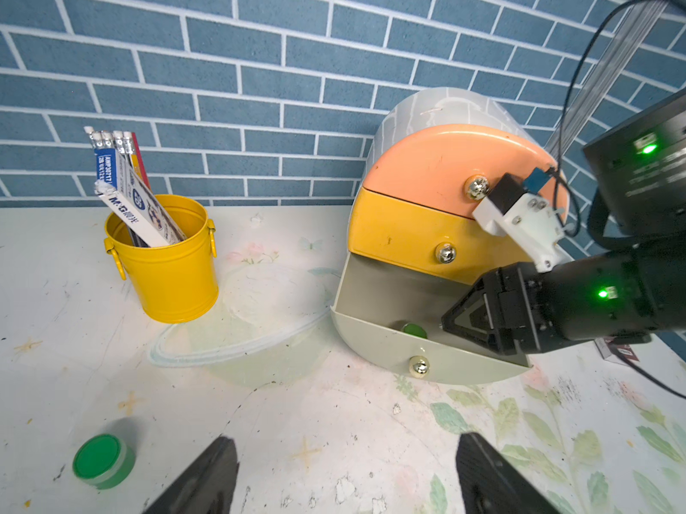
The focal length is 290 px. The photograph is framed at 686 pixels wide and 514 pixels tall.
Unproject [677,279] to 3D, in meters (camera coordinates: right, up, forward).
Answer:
(0.185, -0.012, 0.157)

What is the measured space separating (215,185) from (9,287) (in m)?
0.293

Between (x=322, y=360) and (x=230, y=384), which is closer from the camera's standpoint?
(x=230, y=384)

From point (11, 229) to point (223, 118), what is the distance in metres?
0.328

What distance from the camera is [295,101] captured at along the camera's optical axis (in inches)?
19.17

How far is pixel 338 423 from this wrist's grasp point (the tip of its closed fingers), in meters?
0.246

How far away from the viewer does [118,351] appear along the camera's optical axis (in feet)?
1.059

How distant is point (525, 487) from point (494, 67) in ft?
2.197

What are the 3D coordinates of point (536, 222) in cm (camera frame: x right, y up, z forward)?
(16.5, 2.7, 24.5)

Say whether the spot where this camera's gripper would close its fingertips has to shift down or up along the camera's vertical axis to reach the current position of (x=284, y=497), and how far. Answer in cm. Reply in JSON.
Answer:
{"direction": "down", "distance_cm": 15.2}

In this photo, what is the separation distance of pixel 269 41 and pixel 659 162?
0.454m

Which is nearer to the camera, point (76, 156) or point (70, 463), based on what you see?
point (70, 463)

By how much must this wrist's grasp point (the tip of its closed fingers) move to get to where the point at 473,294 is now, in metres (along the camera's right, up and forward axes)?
(0.111, 0.025, 0.155)

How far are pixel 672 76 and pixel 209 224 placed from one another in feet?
2.715

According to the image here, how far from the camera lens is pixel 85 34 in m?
0.371

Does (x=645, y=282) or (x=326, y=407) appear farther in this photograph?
(x=326, y=407)

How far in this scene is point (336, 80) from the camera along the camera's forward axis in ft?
1.590

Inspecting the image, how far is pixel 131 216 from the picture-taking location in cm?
25.5

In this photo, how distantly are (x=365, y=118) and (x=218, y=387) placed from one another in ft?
1.545

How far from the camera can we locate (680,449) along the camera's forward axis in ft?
1.203

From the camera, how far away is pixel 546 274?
226mm

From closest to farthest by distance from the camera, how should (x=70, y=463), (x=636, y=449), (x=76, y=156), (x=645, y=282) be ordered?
(x=645, y=282), (x=70, y=463), (x=636, y=449), (x=76, y=156)

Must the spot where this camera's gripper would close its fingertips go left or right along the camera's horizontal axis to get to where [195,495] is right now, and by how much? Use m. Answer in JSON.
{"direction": "left", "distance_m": 0.037}

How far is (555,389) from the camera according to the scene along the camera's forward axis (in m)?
0.393

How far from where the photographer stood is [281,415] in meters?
0.306

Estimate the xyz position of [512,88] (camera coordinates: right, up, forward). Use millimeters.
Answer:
(343, 317, 599)

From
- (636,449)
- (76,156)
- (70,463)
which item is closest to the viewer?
(70,463)
